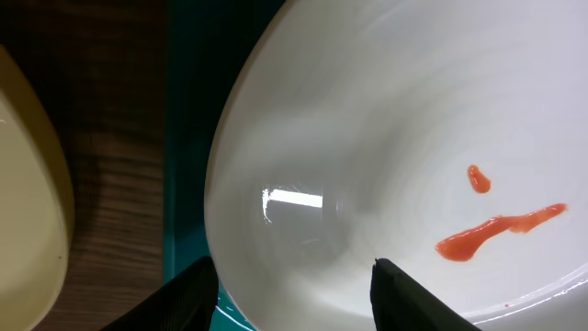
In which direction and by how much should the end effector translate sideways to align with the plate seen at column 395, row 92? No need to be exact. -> 3 cm right.
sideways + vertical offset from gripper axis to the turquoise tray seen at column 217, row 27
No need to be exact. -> The gripper should go 2 cm left and 7 cm up.
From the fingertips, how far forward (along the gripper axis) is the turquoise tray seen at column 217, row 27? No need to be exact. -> Close to 2 cm.
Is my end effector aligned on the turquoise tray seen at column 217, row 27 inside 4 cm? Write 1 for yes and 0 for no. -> 0
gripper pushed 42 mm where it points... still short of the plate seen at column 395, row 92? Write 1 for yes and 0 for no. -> 0
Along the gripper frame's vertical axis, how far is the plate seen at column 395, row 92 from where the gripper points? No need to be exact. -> For the arm to point straight at the plate seen at column 395, row 92, its up/down shift in the gripper's frame is 5 cm up.
